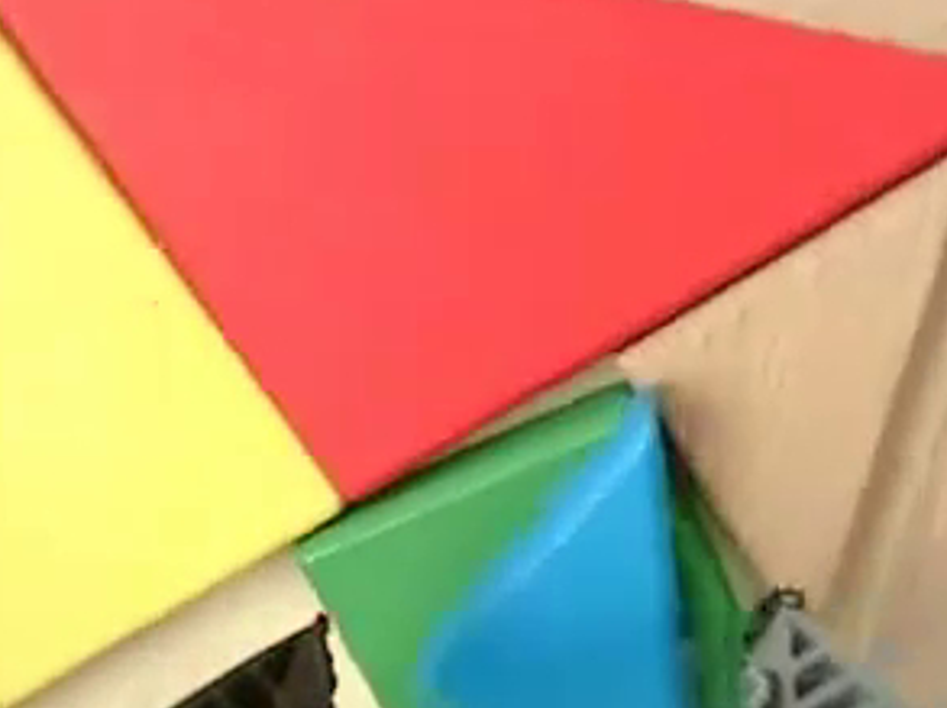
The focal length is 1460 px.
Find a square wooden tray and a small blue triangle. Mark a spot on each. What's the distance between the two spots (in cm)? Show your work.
Square wooden tray: at (922, 405), depth ~ 13.2 cm
Small blue triangle: at (557, 664), depth ~ 13.1 cm
Difference in the image plane ~ 4.0 cm
Depth difference = 13.2 - 13.1 = 0.1 cm
Total distance = sqrt(difference in the image plane**2 + depth difference**2) = sqrt(4.0**2 + 0.1**2) = 4.0 cm
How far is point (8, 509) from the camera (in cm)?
14.0
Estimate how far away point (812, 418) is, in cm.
12.9
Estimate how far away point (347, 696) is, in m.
0.15
